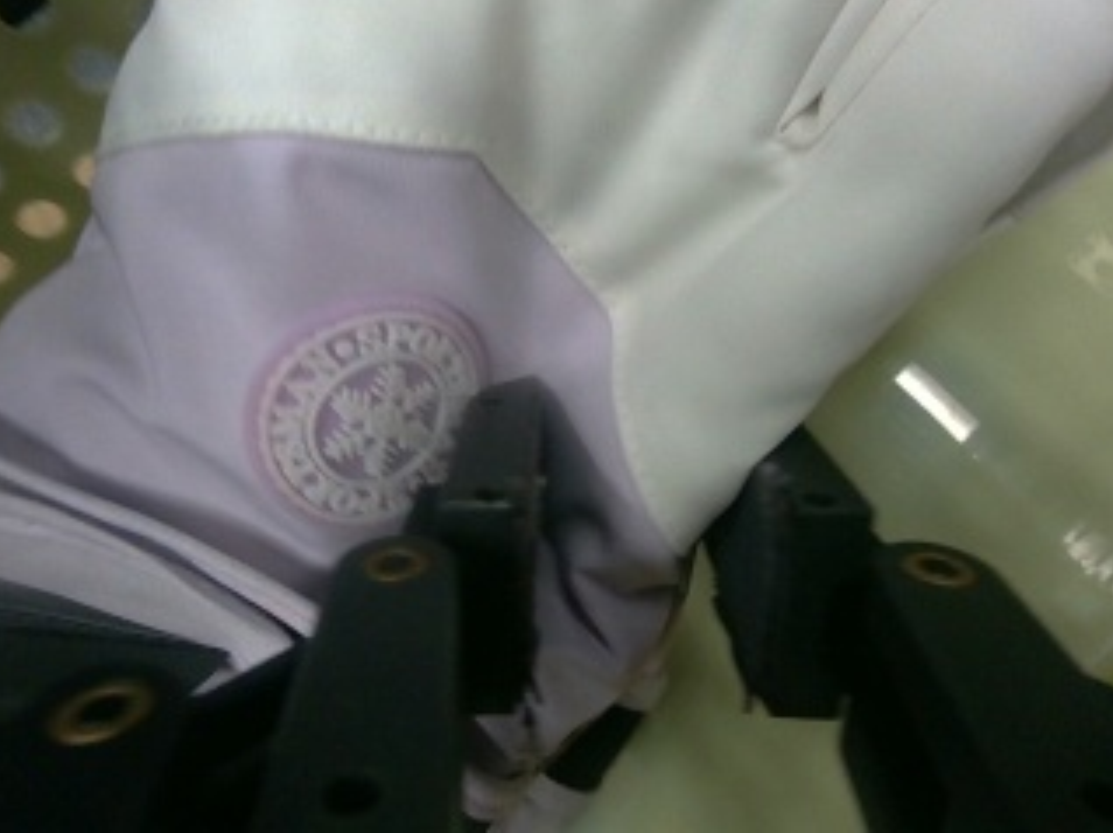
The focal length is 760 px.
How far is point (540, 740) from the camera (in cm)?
9.0
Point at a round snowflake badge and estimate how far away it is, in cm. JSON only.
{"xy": [372, 379], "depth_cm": 8.5}
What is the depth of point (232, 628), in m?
0.09
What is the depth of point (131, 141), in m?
0.08
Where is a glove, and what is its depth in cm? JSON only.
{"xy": [624, 194], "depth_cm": 8.4}
